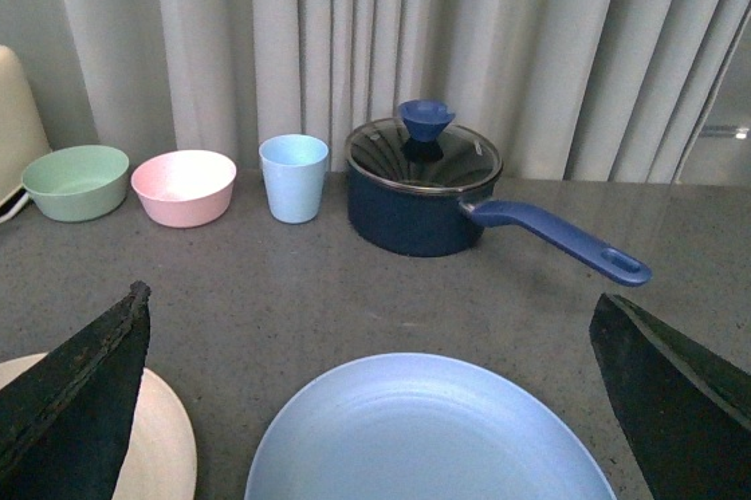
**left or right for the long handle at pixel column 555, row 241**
For the long handle at pixel column 555, row 241, it's right.

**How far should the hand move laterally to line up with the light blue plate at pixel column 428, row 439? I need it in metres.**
0.066 m right, more or less.

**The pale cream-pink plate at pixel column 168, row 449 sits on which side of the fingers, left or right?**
Looks like left.

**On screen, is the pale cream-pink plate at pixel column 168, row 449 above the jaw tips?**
No.

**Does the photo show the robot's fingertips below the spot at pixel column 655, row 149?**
Yes.

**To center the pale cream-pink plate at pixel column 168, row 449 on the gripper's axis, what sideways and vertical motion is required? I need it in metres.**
Go 0.106 m left and 0.243 m down.

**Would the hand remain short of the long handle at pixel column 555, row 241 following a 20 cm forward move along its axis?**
yes

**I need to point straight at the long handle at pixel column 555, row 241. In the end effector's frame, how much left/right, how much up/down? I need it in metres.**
It's 0.186 m right and 0.192 m down.

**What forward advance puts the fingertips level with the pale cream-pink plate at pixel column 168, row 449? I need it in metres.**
Approx. 0.133 m.

